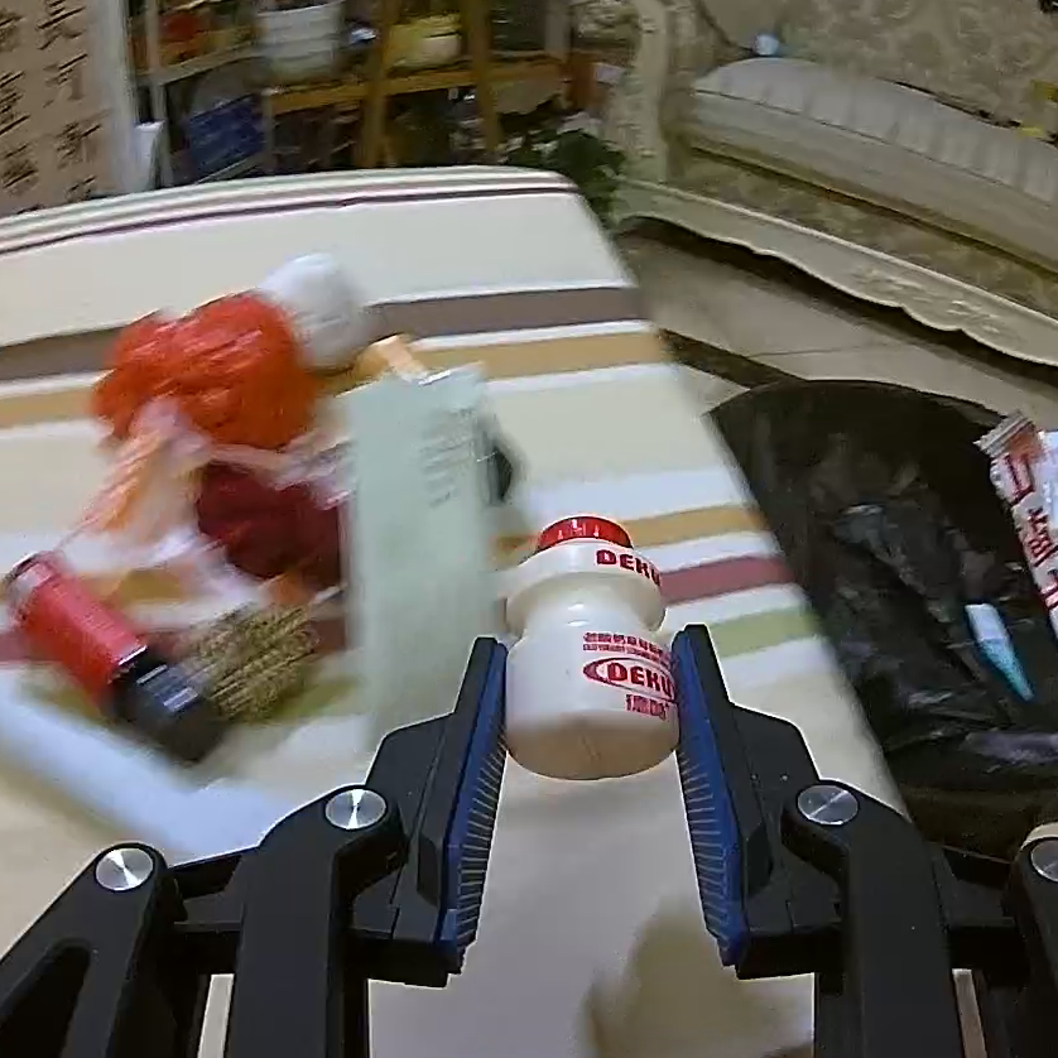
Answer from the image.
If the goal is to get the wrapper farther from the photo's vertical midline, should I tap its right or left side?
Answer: left
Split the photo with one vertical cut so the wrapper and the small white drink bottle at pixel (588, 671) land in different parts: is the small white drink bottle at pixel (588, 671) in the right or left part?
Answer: left
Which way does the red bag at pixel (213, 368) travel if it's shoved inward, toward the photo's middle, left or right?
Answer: right
